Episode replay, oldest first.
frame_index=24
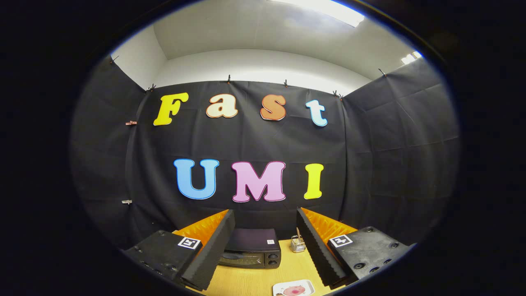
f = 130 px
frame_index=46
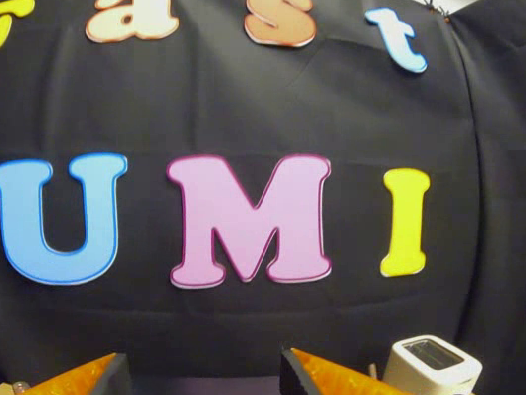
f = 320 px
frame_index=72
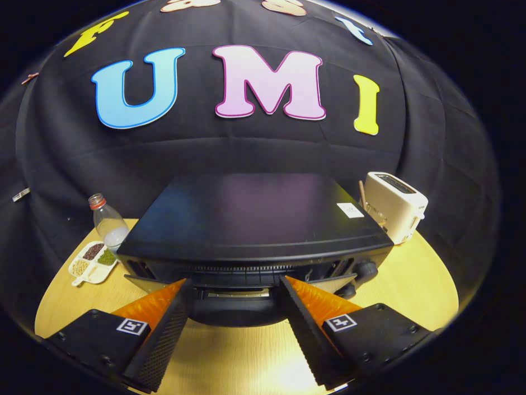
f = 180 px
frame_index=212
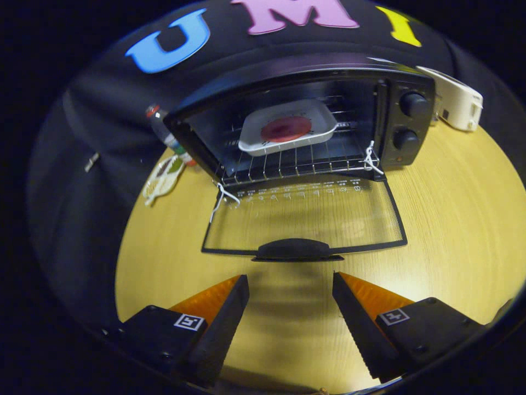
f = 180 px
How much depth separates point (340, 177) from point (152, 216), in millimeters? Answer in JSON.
{"answer_mm": 85}
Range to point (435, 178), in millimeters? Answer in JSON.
{"answer_mm": 196}
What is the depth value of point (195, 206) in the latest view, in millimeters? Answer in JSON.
{"answer_mm": 314}
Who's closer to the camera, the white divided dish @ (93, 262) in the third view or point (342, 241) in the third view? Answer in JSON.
{"answer": "point (342, 241) in the third view"}
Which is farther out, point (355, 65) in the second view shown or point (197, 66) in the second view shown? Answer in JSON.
{"answer": "point (355, 65) in the second view shown"}
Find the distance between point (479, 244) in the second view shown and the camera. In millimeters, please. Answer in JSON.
{"answer_mm": 845}
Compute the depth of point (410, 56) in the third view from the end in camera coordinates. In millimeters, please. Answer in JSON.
{"answer_mm": 836}
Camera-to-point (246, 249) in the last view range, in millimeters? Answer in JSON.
{"answer_mm": 238}
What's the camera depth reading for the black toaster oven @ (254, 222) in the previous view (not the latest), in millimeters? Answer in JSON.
{"answer_mm": 220}
